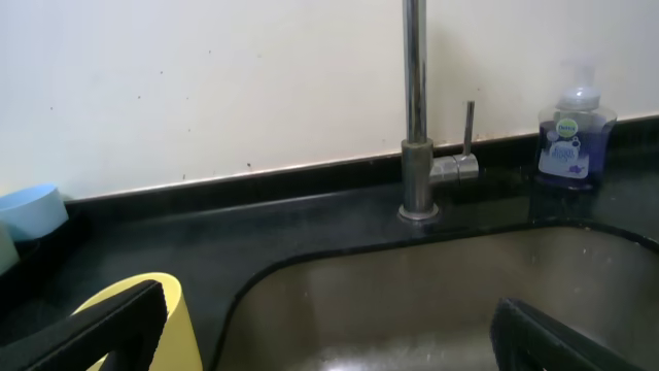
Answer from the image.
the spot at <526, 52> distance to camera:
17.8 inches
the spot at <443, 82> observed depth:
18.3 inches
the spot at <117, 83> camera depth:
17.6 inches
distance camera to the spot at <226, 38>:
16.9 inches
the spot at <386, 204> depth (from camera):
18.1 inches
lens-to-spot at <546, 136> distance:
17.5 inches
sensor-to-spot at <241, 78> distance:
17.7 inches
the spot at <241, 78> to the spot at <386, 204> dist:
10.2 inches
